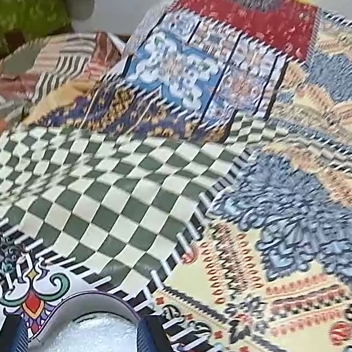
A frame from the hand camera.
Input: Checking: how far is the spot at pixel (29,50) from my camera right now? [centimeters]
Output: 100.3 cm
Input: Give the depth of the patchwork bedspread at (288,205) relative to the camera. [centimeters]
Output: 23.6 cm
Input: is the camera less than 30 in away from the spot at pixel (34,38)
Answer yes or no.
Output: No
